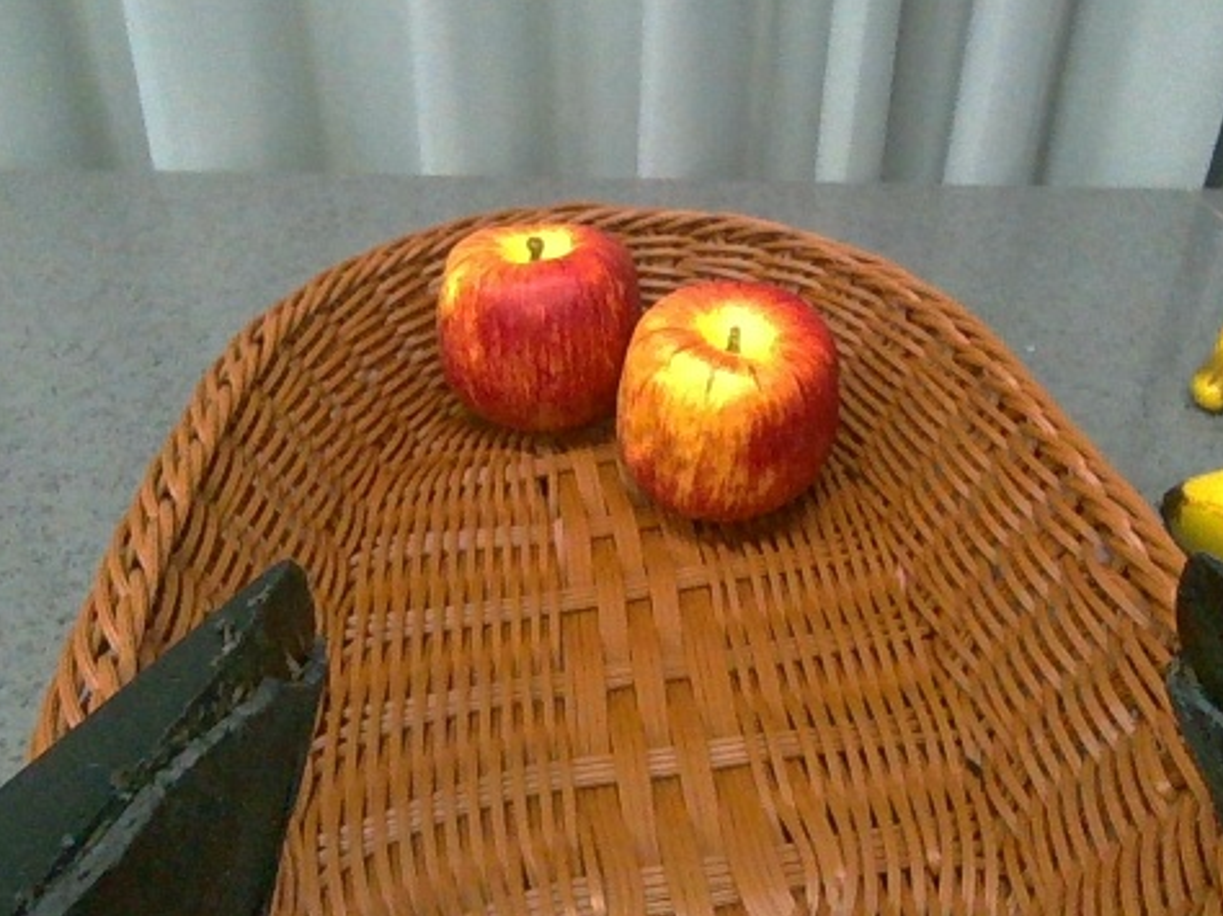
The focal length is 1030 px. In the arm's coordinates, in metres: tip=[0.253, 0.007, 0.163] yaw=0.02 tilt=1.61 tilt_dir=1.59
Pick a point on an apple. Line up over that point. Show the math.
Apple: pixel (728, 393)
Spot straight below the gripper: below the image
Offset right in the image: about 0.019 m
Offset up in the image: about 0.170 m
Image right, in the arm's axes = (cos(yaw), sin(yaw)) = (cos(0.02), sin(0.02)) = (1.000, 0.020)
Image up, in the arm's axes = (-sin(yaw), cos(yaw)) = (-0.020, 1.000)
Move = offset right * image right + offset up * image up = 0.019 * (1.000, 0.020) + 0.170 * (-0.020, 1.000) = (0.016, 0.170) m
New position = tip + move = (0.253, 0.007) + (0.016, 0.170) = (0.269, 0.177) m
Distance to move = sqrt(0.016^2 + 0.170^2) = 0.171 m
Lined up already (within 0.02 m)? 0.171 >= 0.02, so no
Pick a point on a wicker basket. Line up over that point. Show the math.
Wicker basket: pixel (860, 721)
Spot straight below the gripper: below the image
Offset right in the image: about 0.052 m
Offset up in the image: about 0.107 m
Image right, in the arm's axes = (cos(yaw), sin(yaw)) = (cos(0.02), sin(0.02)) = (1.000, 0.020)
Image up, in the arm's axes = (-sin(yaw), cos(yaw)) = (-0.020, 1.000)
Move = offset right * image right + offset up * image up = 0.052 * (1.000, 0.020) + 0.107 * (-0.020, 1.000) = (0.050, 0.108) m
New position = tip + move = (0.253, 0.007) + (0.050, 0.108) = (0.303, 0.115) m
Distance to move = sqrt(0.050^2 + 0.108^2) = 0.119 m
Lined up already (within 0.02 m)? 0.119 >= 0.02, so no
